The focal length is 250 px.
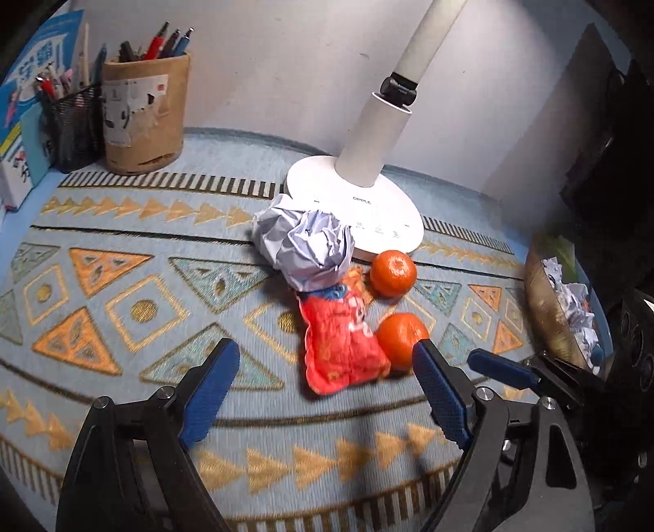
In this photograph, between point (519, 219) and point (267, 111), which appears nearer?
point (267, 111)

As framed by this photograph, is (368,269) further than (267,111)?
No

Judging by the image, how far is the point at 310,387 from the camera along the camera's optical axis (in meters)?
0.13

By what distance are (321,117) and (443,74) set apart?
0.573ft

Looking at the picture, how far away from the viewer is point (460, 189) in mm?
378

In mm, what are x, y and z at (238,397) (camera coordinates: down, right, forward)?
(70, -48, 124)

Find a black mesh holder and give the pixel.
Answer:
(76, 127)

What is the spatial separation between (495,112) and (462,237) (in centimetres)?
21.1

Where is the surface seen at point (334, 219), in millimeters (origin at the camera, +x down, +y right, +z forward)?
(-35, 7, 161)

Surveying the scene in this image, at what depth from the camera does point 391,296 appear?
0.20m

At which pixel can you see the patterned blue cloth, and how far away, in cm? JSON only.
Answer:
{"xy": [123, 254], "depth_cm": 14.3}

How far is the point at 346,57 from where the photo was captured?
0.674 ft

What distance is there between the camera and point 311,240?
0.475 feet

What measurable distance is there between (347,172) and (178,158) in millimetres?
192

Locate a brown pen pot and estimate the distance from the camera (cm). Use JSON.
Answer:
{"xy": [143, 119], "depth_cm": 15.0}

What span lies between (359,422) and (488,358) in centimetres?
10.3

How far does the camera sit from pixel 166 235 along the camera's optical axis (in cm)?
16.8

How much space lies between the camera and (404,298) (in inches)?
8.35

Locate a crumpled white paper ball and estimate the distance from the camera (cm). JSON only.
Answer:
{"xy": [303, 242], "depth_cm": 14.3}

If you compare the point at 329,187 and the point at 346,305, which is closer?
the point at 346,305

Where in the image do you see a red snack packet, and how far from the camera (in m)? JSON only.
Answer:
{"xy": [339, 340], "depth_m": 0.144}

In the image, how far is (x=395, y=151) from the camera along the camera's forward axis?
31.7 centimetres
